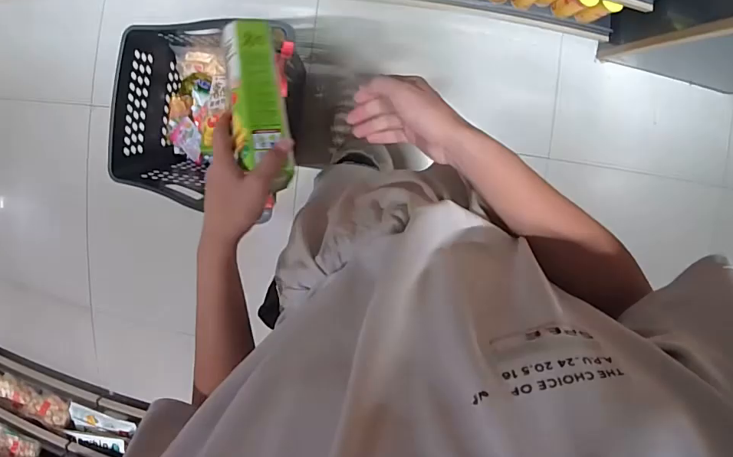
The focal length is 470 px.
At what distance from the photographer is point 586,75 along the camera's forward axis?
4.457ft

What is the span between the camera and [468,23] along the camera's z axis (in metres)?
1.349

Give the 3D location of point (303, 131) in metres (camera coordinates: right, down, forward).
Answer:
(-0.193, -0.297, 1.420)

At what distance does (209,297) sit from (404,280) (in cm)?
21.4

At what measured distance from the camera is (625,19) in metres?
1.120

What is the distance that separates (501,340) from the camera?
268 mm

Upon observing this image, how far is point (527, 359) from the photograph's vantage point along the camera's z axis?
0.245m

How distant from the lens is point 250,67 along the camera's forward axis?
512mm

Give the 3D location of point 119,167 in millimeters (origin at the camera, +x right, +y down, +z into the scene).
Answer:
(-592, -136, 1016)

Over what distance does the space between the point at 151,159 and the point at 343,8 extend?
0.734 metres

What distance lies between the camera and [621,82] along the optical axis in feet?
4.454

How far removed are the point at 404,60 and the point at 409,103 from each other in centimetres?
102.9

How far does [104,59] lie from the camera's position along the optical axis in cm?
142.1

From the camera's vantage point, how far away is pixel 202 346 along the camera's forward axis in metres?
0.447

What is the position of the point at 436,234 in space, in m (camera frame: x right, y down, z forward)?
(0.054, 0.005, 0.363)

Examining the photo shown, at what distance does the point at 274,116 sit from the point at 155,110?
0.811 metres
